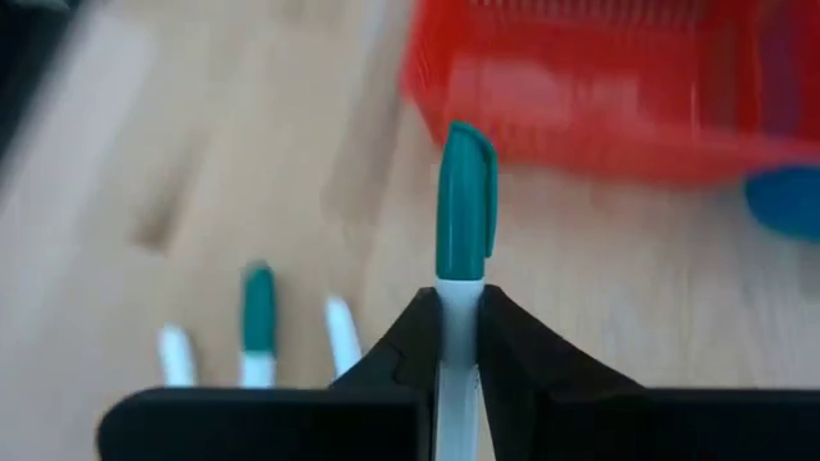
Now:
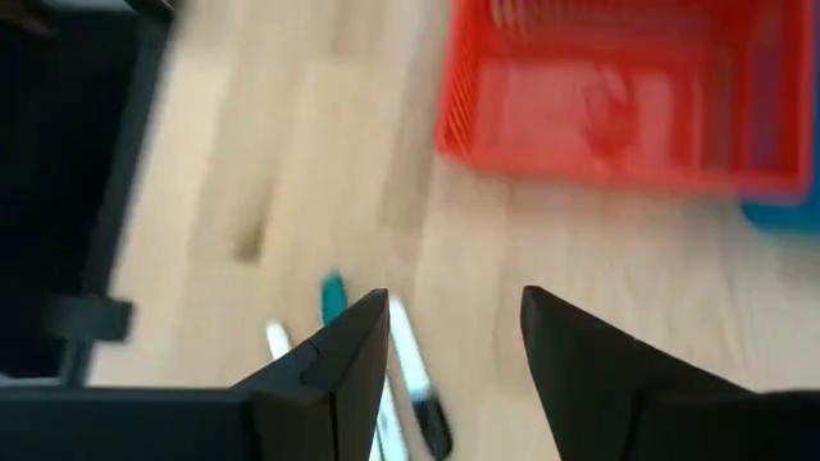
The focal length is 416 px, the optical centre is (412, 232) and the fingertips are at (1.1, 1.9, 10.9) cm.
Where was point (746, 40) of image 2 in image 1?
[748, 18]
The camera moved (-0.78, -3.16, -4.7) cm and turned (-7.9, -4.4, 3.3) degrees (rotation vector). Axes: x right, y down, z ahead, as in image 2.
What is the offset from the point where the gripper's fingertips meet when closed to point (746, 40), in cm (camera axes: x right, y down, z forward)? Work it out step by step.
Same point in image 1: (748, 18)
Lens distortion: small
With the camera's turn undone = (748, 18) rotated by (7.9, 4.4, -3.3) degrees = (824, -105)
Disparity in y = -105 - 40 = -145 px
Pixels from centre = -105 - 232 = -337 px
Depth = (focal length × move down - pixels from centre × move ahead) / disparity = (416 × (-3.16) - (-337) × (-4.7)) / (-145) = (-1314.56 - 1583.9) / (-145) = -2898.46 / (-145) = 20.0 cm
Right of the camera ≈ 16.3 cm
Down from the camera ≈ -9.3 cm
From the fingertips = (right, down, depth) - fingertips = (16.3, -9.3, 20.0) - (1.1, 1.9, 10.9) = (15.2, -11.2, 9.1) cm
Would closing now pinch that exact spot? no
